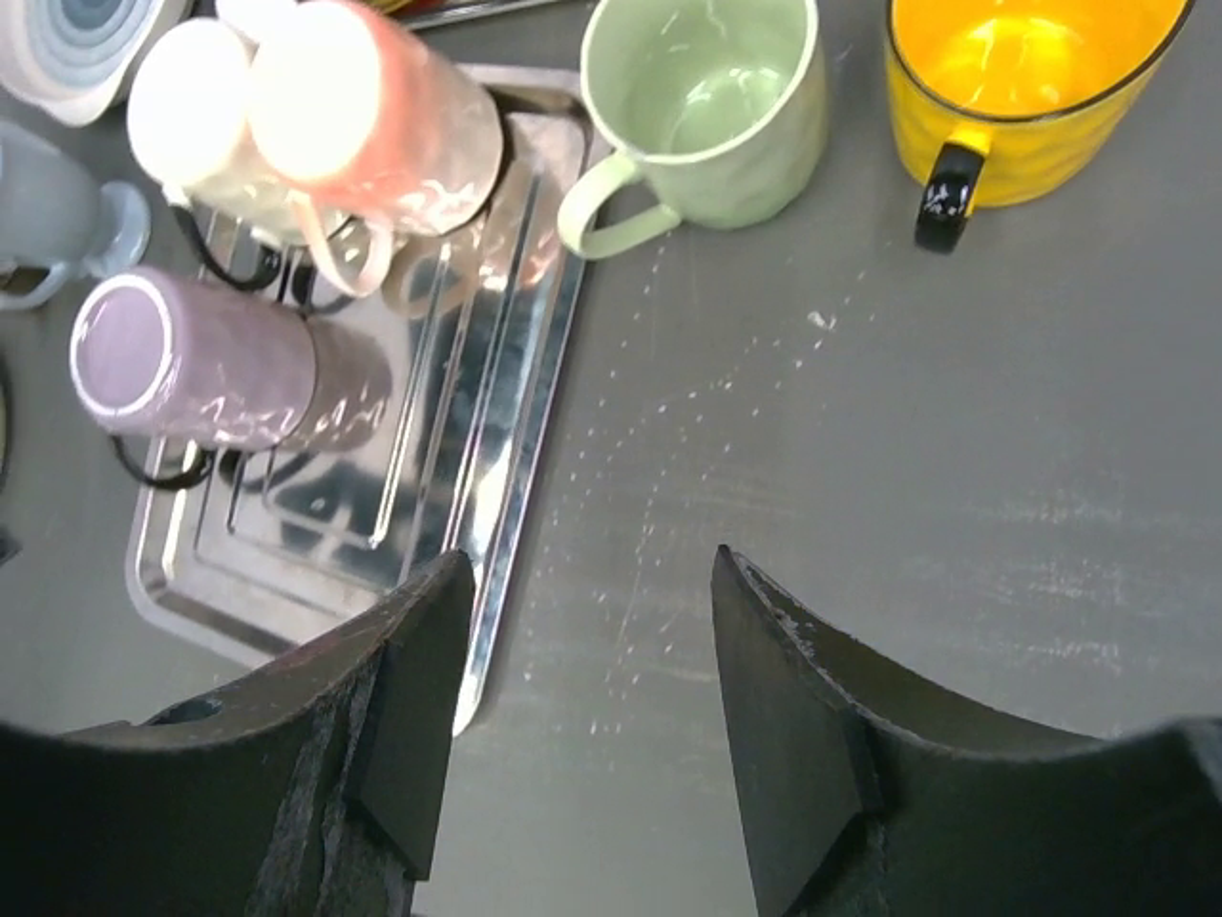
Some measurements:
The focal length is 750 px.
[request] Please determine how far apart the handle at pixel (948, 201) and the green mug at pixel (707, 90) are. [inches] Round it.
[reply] About 6 in
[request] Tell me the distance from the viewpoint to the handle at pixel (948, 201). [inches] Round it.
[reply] About 10 in
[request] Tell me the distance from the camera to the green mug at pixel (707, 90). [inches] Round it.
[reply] About 13 in
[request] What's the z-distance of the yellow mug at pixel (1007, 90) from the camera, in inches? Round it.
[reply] About 12 in
